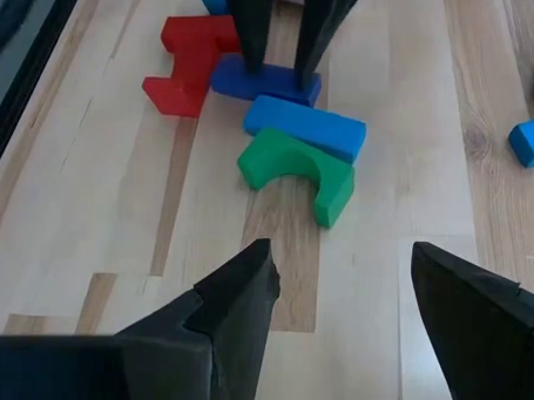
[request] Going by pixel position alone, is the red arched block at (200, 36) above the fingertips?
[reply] Yes.
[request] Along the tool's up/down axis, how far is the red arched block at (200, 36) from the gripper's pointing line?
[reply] Up by 0.06 m.
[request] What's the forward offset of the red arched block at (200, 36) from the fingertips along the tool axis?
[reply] 0.20 m.
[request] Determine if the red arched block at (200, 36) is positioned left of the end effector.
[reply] Yes.
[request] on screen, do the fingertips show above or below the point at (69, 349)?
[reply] Above.
